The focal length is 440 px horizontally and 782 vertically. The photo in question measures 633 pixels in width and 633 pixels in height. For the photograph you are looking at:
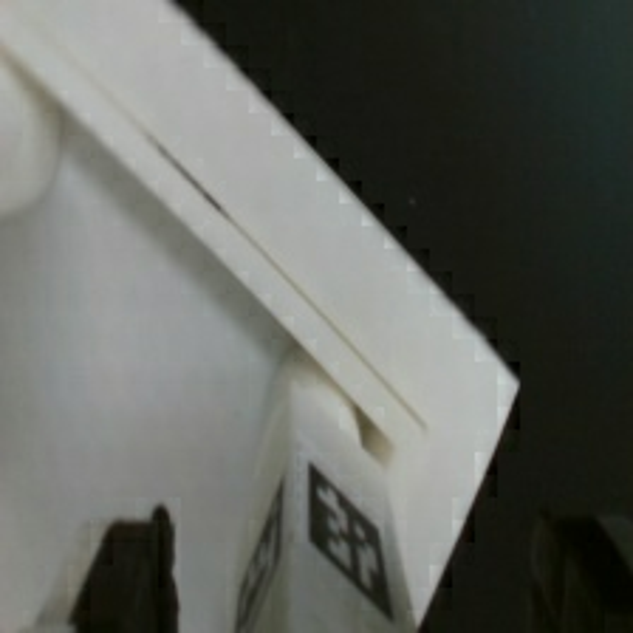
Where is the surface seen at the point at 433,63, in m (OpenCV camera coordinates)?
(0.037, -0.046, 0.148)

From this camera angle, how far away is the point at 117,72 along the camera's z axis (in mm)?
117

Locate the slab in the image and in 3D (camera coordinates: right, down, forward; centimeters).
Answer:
(142, 312), at (-6.1, 0.0, 15.3)

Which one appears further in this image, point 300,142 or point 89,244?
point 89,244

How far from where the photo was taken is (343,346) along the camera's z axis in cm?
13.1

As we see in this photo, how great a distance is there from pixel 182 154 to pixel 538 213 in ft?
0.388

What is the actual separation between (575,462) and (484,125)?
8.1cm

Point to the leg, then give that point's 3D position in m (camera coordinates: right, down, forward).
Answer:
[340, 524], at (0.004, 0.025, 0.094)

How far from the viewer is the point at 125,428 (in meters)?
0.158

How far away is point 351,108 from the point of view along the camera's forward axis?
148 mm

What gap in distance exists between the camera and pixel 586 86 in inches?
5.93

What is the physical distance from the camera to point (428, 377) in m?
0.132

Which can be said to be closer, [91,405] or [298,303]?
[298,303]

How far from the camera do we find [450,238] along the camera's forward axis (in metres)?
0.156

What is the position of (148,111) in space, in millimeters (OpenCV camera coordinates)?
(-46, -30, 119)

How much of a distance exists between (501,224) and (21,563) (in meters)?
0.186

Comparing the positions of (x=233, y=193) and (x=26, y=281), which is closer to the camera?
(x=233, y=193)

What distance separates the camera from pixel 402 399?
5.24 inches
